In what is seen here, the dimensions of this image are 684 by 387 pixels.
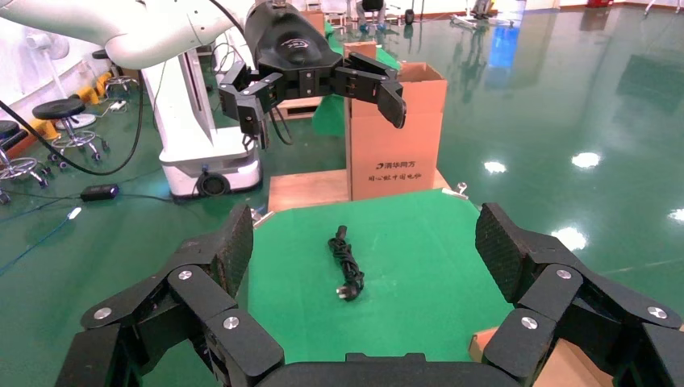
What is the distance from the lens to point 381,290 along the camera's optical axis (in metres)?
0.713

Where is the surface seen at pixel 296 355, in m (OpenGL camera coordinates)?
(-0.082, -0.270, -0.597)

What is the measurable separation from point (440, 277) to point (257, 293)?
1.249 ft

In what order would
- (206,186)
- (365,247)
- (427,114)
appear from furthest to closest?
(206,186)
(427,114)
(365,247)

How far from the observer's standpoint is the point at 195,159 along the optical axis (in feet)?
6.908

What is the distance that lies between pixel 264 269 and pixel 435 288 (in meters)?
0.367

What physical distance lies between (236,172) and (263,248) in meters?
1.547

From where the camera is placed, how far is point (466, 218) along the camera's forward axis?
899 millimetres

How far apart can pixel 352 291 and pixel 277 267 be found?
18.7 centimetres

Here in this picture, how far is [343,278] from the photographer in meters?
0.746

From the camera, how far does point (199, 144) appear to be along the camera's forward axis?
213.2 cm

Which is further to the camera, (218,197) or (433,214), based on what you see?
(218,197)

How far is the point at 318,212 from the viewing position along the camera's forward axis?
94.3 cm

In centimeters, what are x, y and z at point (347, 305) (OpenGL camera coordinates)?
(0.6, -21.2, -68.5)

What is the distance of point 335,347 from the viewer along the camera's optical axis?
61.0cm

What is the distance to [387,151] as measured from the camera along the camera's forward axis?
1.590 m

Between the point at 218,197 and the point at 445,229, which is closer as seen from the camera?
the point at 445,229

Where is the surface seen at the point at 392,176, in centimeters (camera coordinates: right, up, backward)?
(22.8, 10.1, -167.1)

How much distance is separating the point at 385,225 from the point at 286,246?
25.1 centimetres

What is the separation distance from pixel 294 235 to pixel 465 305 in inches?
16.63

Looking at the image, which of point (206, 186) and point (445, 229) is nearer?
point (445, 229)

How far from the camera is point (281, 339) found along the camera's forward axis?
62.8cm

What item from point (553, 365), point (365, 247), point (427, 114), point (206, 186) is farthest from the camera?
point (206, 186)
